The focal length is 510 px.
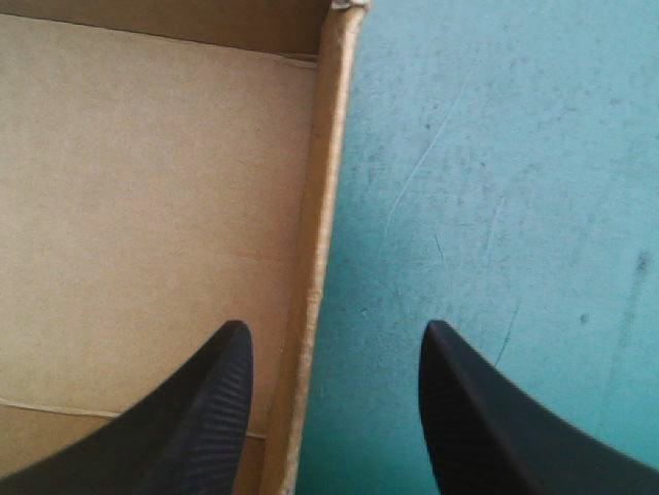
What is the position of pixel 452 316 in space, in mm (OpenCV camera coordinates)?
(58, 43, 237)

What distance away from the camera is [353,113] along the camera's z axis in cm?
23.2

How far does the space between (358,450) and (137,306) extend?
122 mm

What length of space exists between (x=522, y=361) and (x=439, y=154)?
104 mm

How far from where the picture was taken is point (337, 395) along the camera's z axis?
0.781 feet

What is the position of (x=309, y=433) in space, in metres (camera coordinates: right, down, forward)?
(-0.009, 0.098, 0.238)

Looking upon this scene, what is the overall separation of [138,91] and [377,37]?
110mm

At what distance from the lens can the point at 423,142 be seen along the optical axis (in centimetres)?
23.4

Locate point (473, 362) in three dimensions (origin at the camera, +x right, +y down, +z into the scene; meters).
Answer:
(0.028, 0.026, 0.097)

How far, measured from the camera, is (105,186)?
0.749ft

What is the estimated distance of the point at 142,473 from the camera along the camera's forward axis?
63 mm

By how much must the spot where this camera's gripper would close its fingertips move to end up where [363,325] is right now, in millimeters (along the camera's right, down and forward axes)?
(15, 15, 114)

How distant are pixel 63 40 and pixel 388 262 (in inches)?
6.89

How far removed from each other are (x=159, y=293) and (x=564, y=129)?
0.20 metres

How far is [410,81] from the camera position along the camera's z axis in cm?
23.3

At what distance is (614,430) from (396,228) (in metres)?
0.14

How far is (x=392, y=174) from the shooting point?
0.23 metres

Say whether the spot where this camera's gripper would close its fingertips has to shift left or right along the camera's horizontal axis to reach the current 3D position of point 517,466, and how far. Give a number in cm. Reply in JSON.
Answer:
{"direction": "right", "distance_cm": 2.3}

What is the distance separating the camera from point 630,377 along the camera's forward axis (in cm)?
24.0

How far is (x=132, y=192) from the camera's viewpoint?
0.23 meters

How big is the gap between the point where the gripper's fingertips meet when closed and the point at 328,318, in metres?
0.12

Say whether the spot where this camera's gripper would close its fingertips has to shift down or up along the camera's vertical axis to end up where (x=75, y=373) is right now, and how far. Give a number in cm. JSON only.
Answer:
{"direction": "down", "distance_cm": 3.5}
